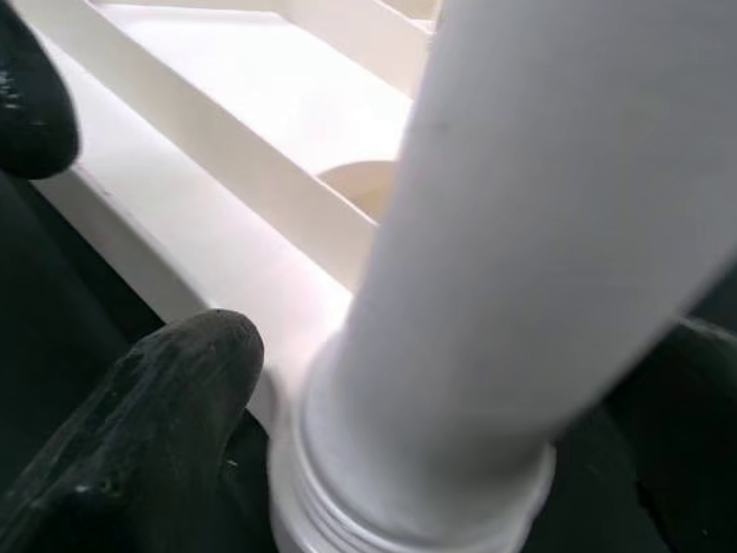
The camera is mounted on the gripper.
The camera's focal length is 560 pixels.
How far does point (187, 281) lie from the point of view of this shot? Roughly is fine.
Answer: 0.14 metres.
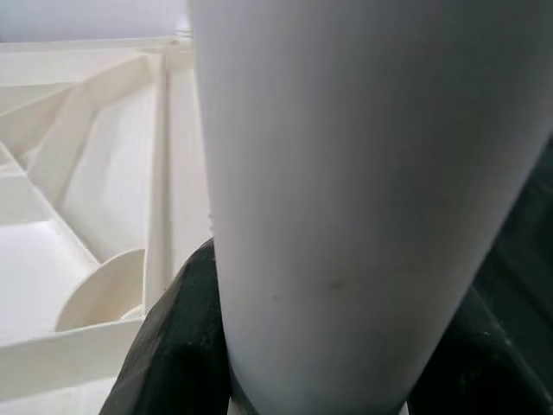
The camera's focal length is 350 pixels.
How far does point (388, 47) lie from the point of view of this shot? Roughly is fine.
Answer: 0.04 metres.
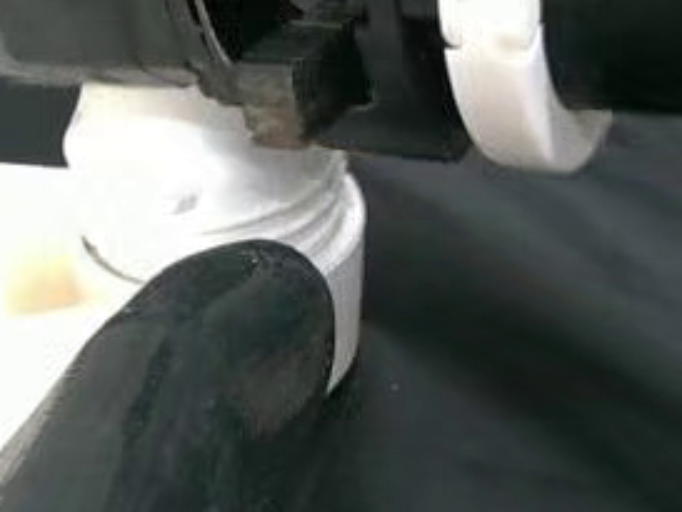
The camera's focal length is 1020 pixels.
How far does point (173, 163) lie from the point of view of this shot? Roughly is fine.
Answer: 0.18 metres.
